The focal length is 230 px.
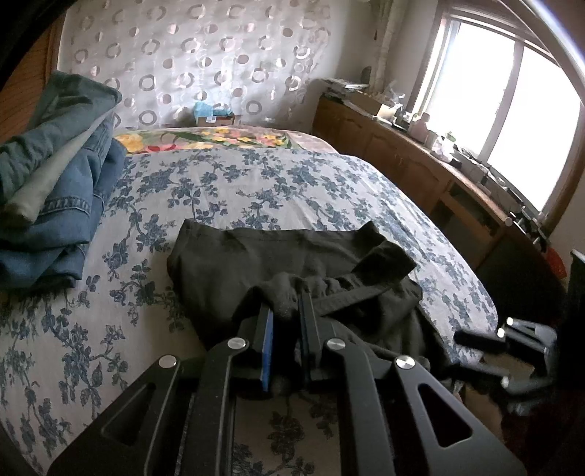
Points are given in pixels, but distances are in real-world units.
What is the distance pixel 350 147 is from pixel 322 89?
70.3 centimetres

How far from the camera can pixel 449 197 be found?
1046 mm

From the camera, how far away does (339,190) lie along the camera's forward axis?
0.359 m

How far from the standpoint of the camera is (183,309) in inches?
6.37

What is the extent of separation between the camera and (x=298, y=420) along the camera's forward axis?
123mm

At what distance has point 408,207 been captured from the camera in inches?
15.41

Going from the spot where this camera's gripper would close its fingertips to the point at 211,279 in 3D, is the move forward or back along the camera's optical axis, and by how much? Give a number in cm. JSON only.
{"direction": "forward", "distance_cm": 4.0}

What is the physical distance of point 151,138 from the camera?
0.923 meters

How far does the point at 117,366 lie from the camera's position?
0.371 feet

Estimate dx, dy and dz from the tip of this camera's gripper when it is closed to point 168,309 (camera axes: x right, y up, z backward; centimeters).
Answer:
(-9.3, -1.4, -2.7)

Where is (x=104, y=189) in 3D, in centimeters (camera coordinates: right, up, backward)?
(-20.7, 6.5, -19.0)

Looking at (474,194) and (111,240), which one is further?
(474,194)

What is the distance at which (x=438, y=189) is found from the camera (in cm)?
109.8

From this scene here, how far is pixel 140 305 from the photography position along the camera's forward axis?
15.2 centimetres

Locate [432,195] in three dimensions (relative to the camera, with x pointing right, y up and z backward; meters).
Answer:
(0.884, 0.317, -1.150)

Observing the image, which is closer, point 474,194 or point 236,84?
point 474,194

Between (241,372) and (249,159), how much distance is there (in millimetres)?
359

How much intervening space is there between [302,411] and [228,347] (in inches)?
3.92

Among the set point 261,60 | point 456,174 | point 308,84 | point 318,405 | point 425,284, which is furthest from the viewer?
point 308,84

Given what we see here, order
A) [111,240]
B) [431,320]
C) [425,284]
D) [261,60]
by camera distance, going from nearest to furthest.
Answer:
[111,240] → [431,320] → [425,284] → [261,60]

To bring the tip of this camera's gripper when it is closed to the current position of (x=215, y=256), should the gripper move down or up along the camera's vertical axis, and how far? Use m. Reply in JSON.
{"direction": "up", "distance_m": 0.027}

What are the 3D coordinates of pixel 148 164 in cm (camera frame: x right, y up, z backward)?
(-22.1, 13.3, -29.6)

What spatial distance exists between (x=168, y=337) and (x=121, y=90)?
6.570 ft

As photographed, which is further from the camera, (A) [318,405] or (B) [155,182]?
(B) [155,182]

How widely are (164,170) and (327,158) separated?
1.062ft

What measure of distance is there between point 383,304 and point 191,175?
293mm

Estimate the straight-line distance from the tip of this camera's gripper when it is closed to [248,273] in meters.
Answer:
0.068
